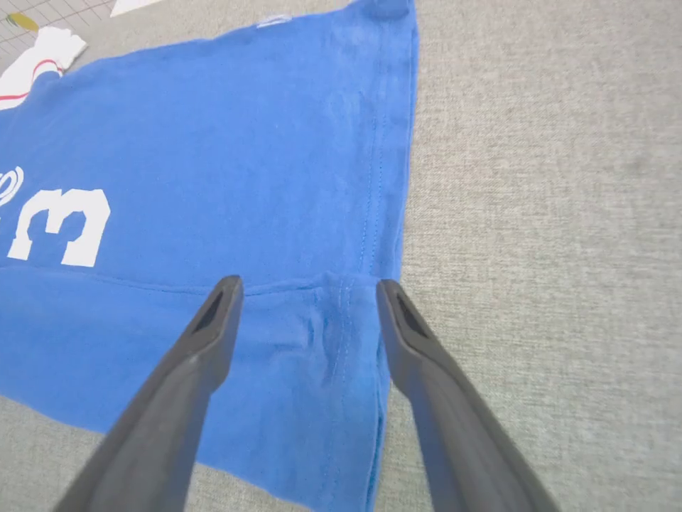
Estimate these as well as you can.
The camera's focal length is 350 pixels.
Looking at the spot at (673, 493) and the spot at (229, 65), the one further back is the spot at (229, 65).
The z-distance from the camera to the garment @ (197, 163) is 20.2 cm.
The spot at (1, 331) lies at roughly 19.8 cm from the camera.
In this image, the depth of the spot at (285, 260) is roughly 16.9 cm.
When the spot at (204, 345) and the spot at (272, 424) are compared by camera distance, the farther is the spot at (272, 424).
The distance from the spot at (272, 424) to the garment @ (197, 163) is 15.0 cm.
